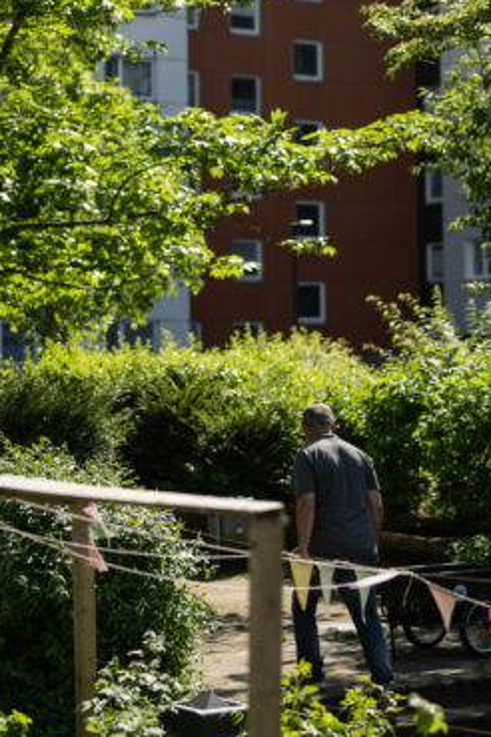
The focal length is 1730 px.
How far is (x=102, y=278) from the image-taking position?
16066mm

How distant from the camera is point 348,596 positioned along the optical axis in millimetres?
10648

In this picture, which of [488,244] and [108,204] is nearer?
[108,204]

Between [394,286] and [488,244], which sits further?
[394,286]

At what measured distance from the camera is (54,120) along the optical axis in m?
15.7

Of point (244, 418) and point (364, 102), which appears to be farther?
point (364, 102)

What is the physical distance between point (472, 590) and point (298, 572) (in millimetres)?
6318

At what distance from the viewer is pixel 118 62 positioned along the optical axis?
48.9m

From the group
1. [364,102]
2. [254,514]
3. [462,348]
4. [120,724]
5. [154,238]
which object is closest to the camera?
[254,514]

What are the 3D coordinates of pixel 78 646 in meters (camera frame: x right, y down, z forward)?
(-0.67, 1.12, 7.13)

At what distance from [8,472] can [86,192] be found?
16.8 feet

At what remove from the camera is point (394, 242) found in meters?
54.4

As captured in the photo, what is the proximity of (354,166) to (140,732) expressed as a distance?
1071 cm

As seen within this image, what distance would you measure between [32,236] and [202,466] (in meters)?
5.01

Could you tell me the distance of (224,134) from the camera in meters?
16.2

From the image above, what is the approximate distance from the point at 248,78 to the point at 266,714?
47686 mm

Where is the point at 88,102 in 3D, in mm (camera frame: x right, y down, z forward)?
(-1541, -2604, 16937)

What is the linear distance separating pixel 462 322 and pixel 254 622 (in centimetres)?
4778

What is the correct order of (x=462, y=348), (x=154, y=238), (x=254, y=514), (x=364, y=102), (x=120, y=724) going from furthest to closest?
(x=364, y=102), (x=462, y=348), (x=154, y=238), (x=120, y=724), (x=254, y=514)

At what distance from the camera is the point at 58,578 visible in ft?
28.7

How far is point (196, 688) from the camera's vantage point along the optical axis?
31.7 feet

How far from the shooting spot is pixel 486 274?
50.5 metres

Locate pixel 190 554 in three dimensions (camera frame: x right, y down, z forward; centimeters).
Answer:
(-28, 96, 913)
